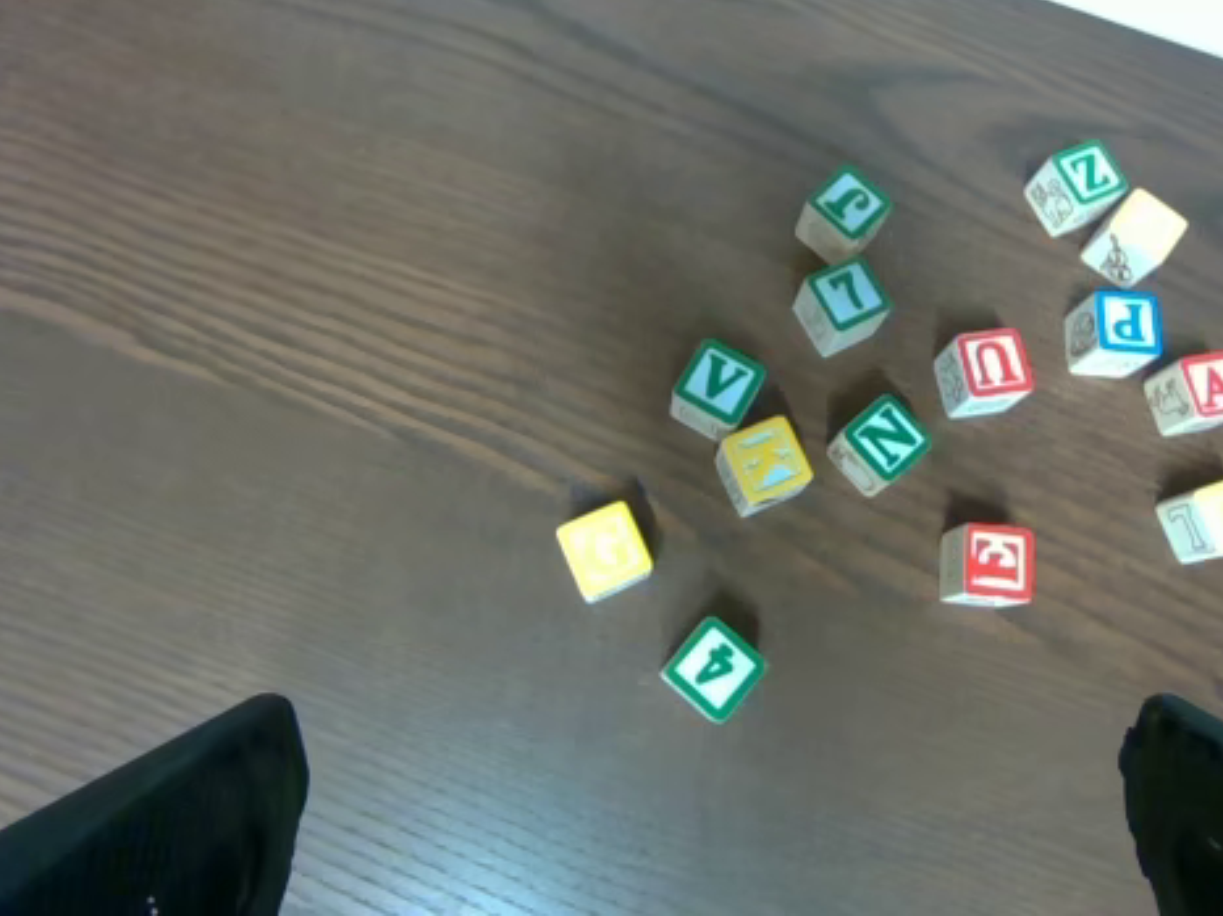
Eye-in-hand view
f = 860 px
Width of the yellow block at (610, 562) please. 0.031 m.
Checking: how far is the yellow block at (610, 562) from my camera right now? 0.337 m.
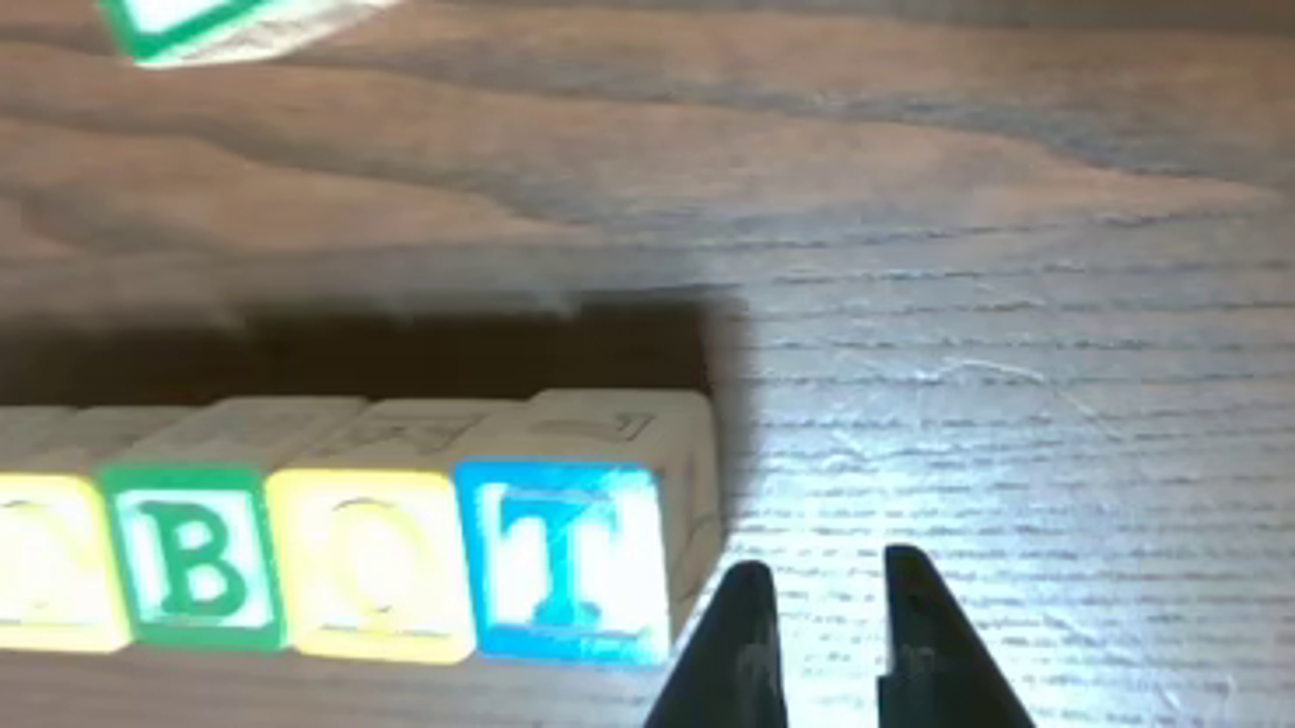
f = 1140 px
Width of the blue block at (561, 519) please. 0.029 m.
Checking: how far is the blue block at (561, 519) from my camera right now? 0.158 m.
